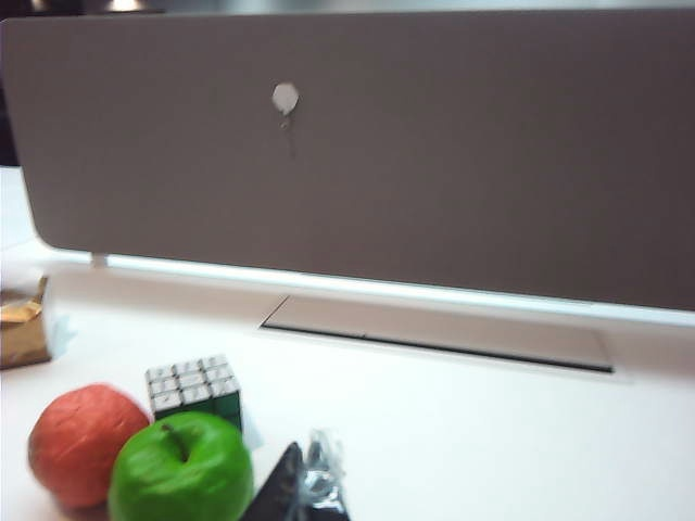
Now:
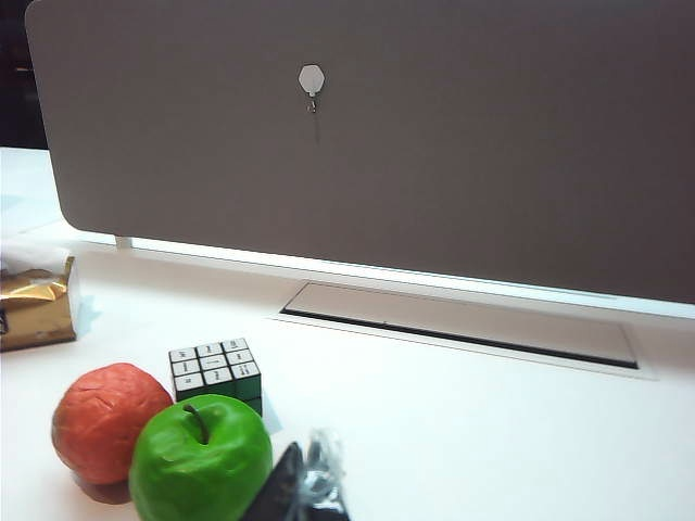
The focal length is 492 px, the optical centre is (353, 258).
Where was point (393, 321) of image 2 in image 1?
[375, 333]
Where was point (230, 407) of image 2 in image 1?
[209, 425]
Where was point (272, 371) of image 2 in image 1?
[253, 386]
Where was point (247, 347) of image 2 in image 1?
[226, 363]
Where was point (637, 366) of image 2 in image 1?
[612, 371]
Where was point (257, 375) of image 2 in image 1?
[236, 391]
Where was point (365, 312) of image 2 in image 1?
[346, 324]
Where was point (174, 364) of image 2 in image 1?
[152, 382]
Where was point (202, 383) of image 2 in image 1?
[180, 401]
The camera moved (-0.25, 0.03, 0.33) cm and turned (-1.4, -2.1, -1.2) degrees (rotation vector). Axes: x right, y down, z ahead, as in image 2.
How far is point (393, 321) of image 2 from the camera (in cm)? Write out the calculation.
Match in image 1: (375, 333)
Lens distortion: small
With the camera's turn undone = (375, 333) rotated by (1.4, 2.1, 1.2) degrees = (392, 322)
Shift in x = 392 - 393 = -1 px, too small to triangulate
Depth by eye ≈ 54.6 cm
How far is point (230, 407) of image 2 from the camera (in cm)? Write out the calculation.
Match in image 1: (209, 425)
Lens distortion: small
With the camera's turn undone = (209, 425) rotated by (1.4, 2.1, 1.2) degrees = (226, 407)
Shift in x = 226 - 230 = -4 px, too small to triangulate
Depth by eye ≈ 29.4 cm
